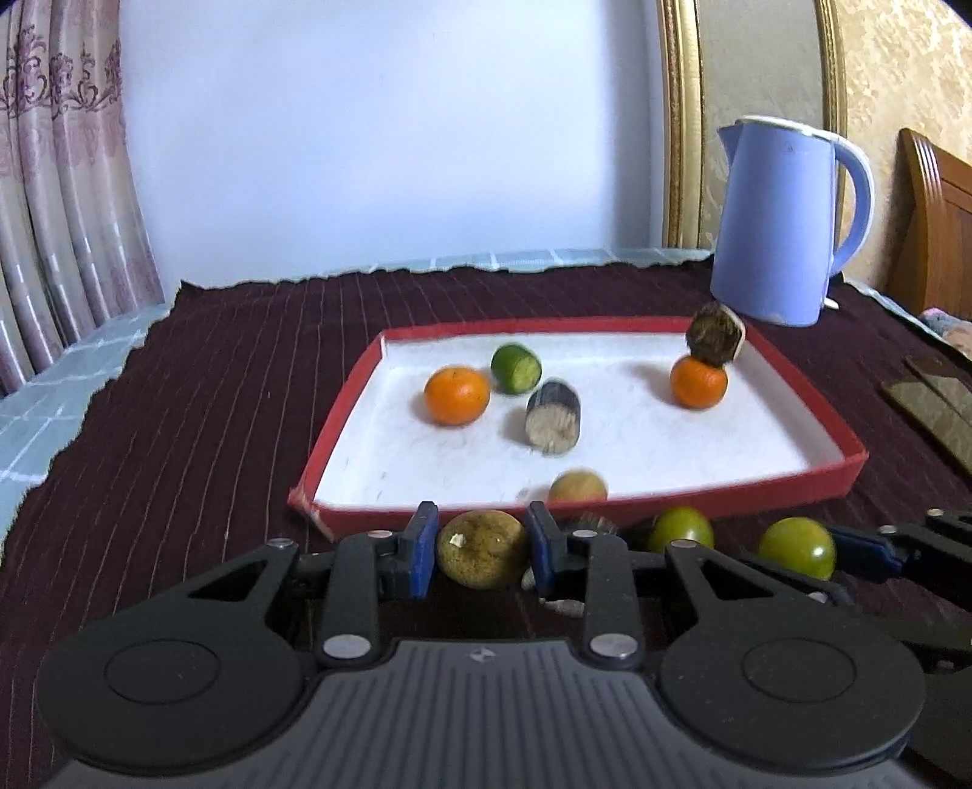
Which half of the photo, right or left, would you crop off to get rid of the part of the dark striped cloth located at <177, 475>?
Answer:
Left
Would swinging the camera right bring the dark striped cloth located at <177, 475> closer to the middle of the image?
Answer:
No
